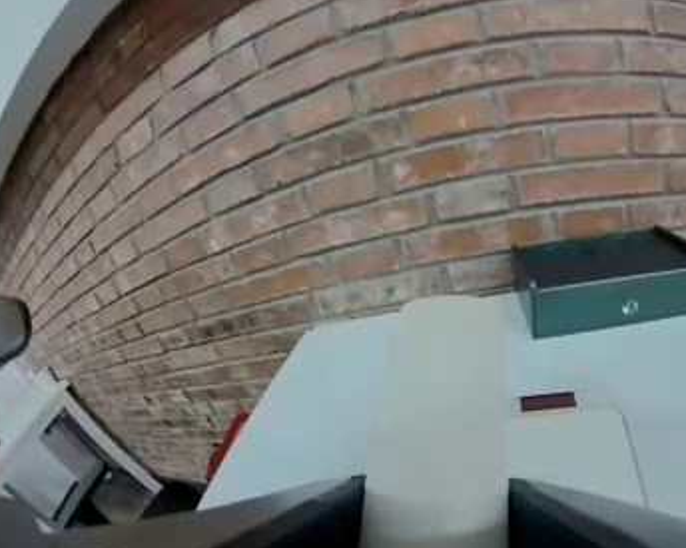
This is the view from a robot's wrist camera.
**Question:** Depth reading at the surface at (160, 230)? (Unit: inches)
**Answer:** Its depth is about 24.2 in.

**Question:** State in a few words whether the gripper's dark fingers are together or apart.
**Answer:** Apart, either side of a pale object

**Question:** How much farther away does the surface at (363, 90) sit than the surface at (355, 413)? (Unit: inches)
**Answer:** My estimate is 2.5 in.

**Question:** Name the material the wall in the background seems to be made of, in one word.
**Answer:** Brick

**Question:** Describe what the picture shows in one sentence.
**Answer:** A pale, rounded, elongated object is seen up close between two dark gripper fingers, with a white surface holding a dark green box and a reddish wall behind it.

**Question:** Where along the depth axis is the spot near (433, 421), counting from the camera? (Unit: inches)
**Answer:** It's 3.2 in away.

